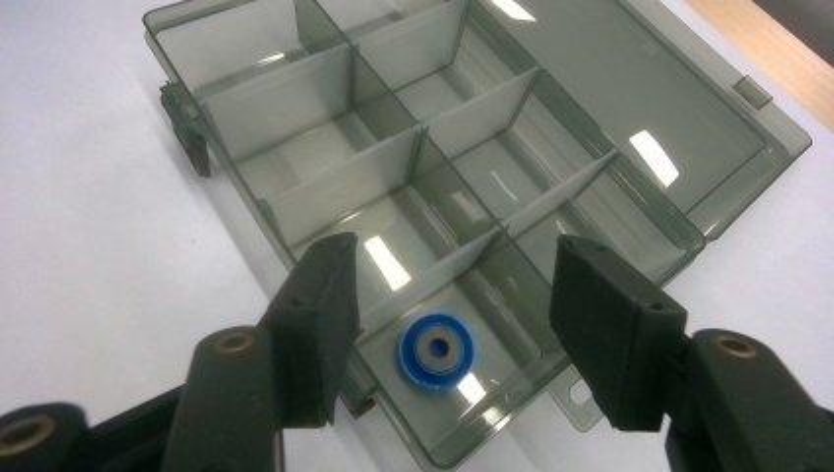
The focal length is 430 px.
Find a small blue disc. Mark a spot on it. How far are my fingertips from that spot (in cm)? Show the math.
Where the fingertips would meet: at (450, 261), depth ≈ 11.2 cm
Small blue disc: at (435, 341), depth ≈ 16.3 cm
Ahead = object depth - fingertip depth = 16.3 - 11.2 = 5.1 cm
Right of the fingertips ≈ -0.1 cm
Down from the fingertips ≈ 3.4 cm
Straight-line distance = √(ahead² + right² + down²) = √(5.1² + (-0.1)² + 3.4²) = 6.1 cm
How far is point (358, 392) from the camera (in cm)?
12.9
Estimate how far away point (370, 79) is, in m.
0.172
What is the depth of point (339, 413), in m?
0.154
